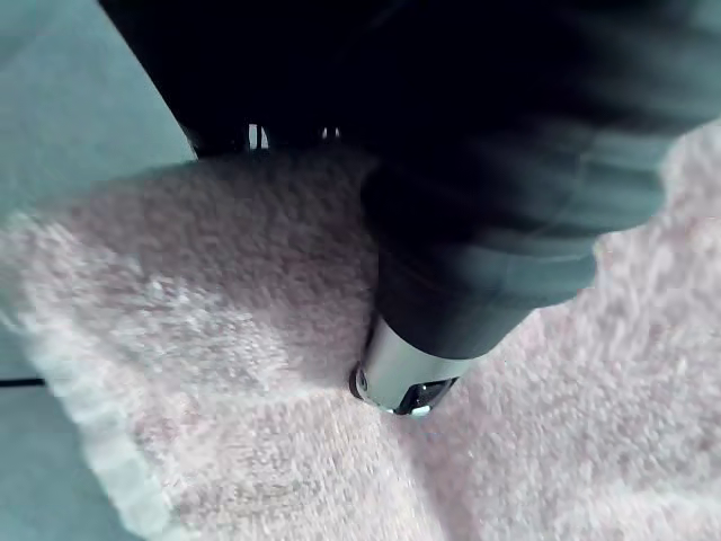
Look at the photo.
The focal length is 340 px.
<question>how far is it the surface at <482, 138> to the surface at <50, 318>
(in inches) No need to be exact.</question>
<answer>6</answer>
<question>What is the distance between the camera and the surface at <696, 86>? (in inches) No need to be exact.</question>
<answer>3</answer>
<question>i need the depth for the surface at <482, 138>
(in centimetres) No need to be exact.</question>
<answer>8</answer>
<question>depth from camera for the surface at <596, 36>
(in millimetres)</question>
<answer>68</answer>
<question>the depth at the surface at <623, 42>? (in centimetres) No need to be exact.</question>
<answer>7</answer>
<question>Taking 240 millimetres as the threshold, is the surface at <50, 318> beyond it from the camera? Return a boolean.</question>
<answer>false</answer>
